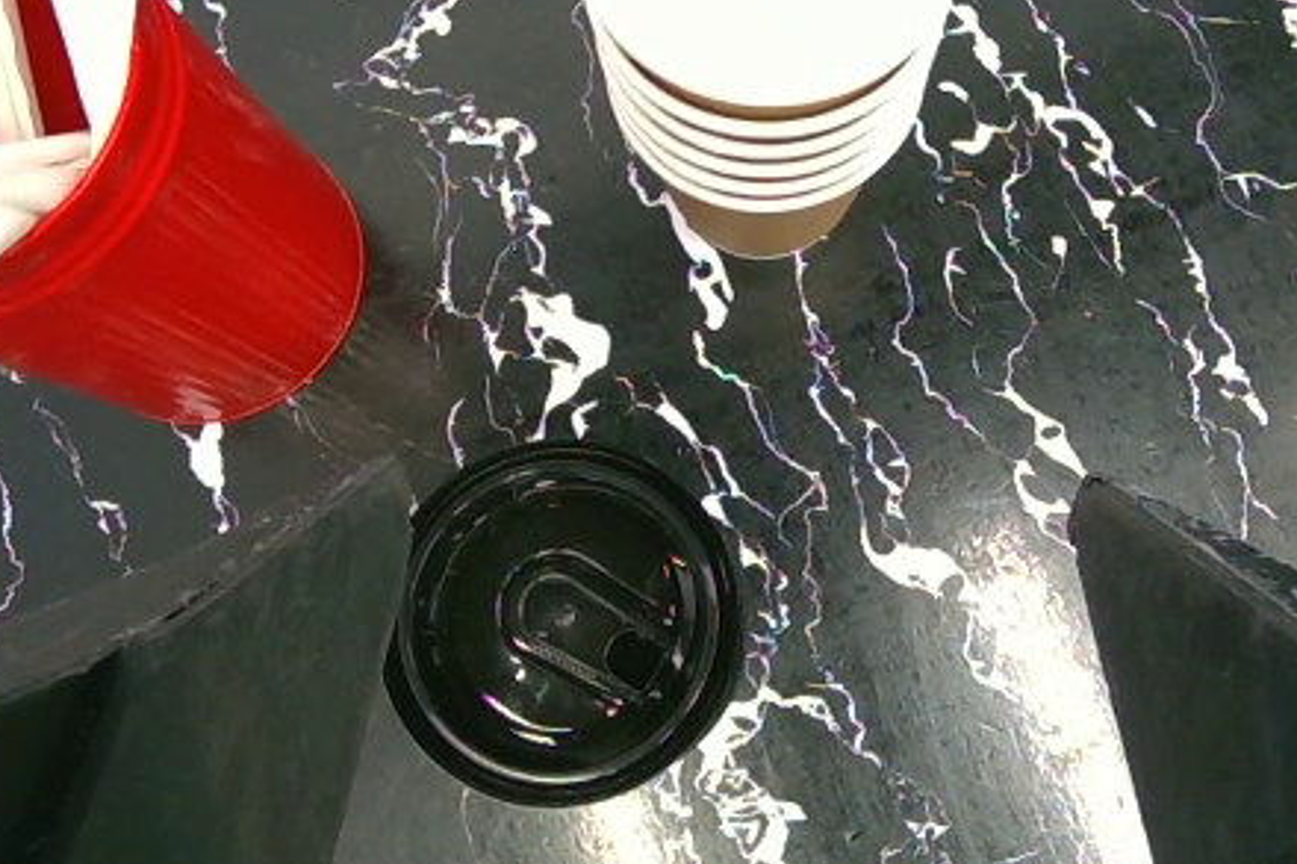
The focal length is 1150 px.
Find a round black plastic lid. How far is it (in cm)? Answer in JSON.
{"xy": [570, 638], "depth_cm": 29.8}
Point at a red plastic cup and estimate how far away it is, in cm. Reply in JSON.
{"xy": [190, 284], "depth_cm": 29.6}
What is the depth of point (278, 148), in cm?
33.2
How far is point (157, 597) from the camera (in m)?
0.10
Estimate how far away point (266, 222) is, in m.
0.32
